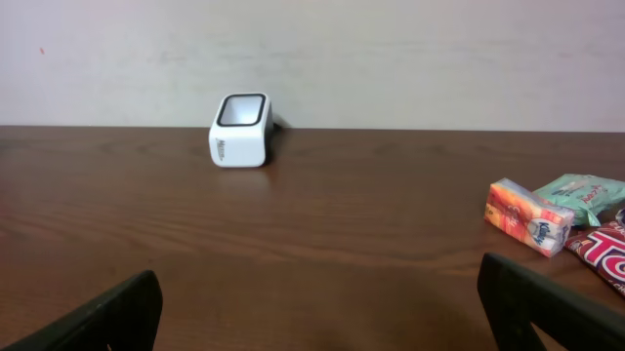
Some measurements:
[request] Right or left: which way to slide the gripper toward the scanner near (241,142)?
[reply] Left.
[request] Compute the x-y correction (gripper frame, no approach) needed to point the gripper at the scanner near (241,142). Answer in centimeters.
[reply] Left: 10.2 cm, then down: 8.0 cm.
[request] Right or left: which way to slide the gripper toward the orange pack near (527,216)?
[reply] Right.
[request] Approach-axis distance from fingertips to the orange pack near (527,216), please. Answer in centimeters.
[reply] About 19.3 cm.
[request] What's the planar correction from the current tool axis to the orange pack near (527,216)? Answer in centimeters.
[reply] Right: 21.3 cm, then down: 9.5 cm.
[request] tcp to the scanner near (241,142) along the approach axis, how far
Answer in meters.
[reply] About 0.369 m.
